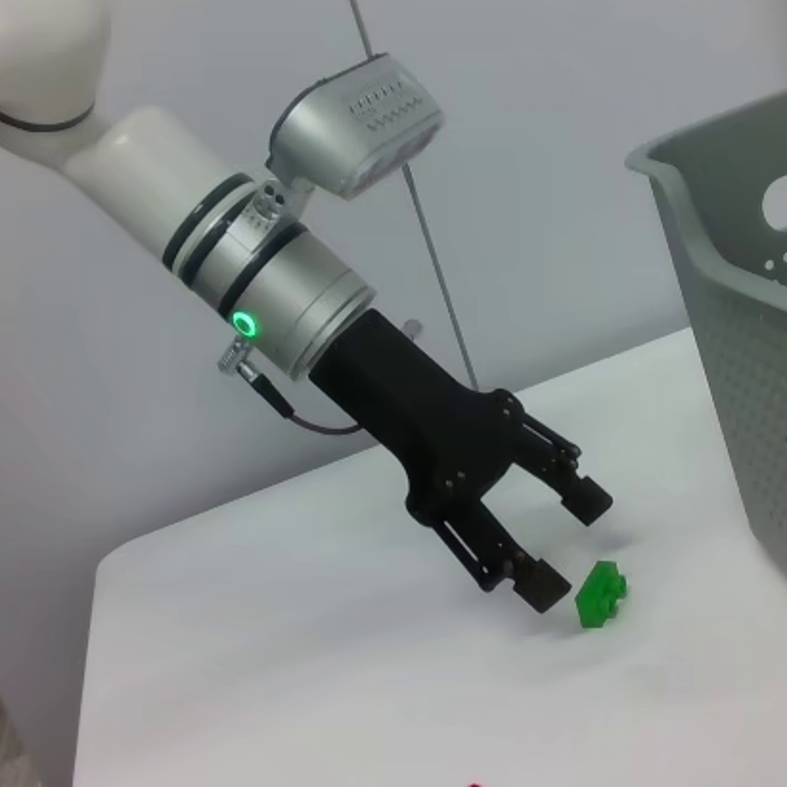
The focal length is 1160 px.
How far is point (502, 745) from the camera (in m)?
0.467
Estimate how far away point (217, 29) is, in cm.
75.7
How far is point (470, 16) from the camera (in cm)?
79.0
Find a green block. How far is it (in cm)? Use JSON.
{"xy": [602, 592], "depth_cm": 52.6}
